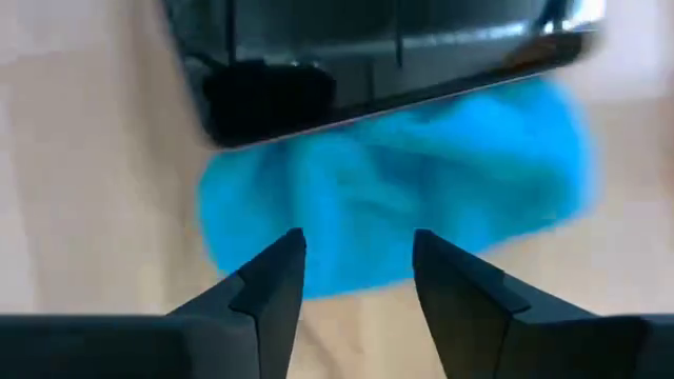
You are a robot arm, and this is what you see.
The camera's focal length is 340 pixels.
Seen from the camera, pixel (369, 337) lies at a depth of 0.146 m.
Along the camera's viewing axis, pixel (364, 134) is 0.139 m out.
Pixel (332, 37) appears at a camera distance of 0.136 m.
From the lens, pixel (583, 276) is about 0.146 m away.
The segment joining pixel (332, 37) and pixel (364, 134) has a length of 0.040 m.
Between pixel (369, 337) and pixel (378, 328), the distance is 0.005 m.
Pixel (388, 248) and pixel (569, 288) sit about 0.080 m from each other.
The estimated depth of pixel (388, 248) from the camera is 0.143 m.
